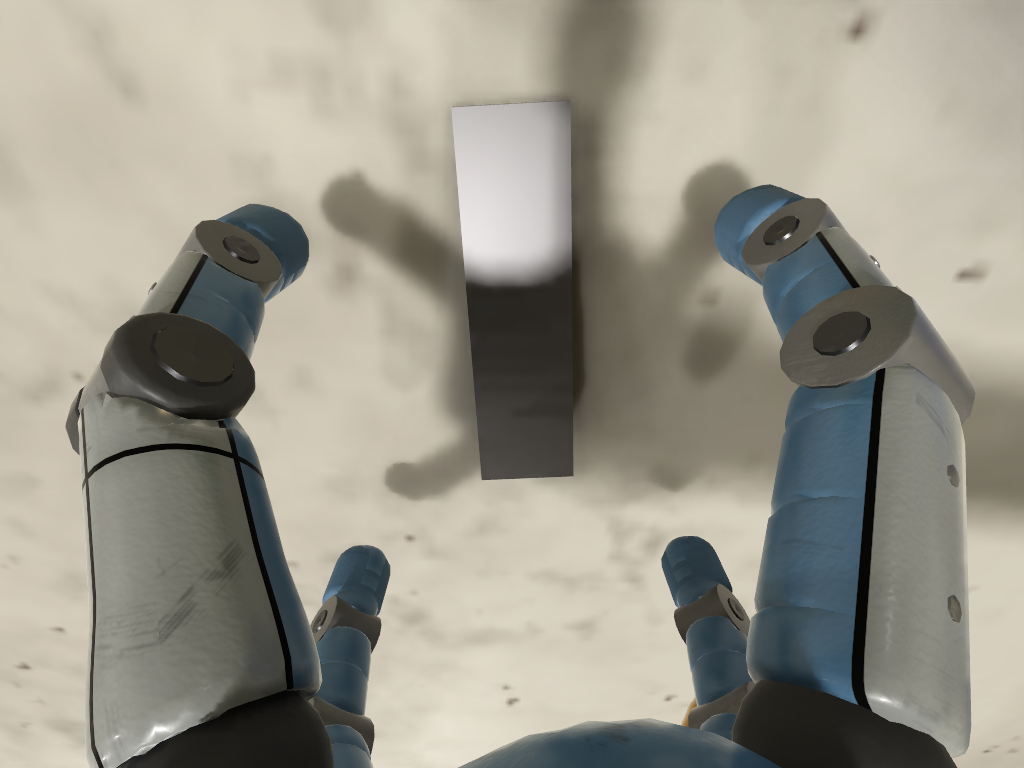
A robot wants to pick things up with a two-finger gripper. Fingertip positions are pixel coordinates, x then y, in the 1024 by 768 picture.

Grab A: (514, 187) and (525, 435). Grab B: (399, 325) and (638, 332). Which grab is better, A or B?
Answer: B

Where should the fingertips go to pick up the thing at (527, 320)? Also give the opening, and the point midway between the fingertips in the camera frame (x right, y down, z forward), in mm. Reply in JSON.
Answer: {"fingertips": [[431, 318], [607, 309]], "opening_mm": 50, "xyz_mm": [2, -20, 149]}

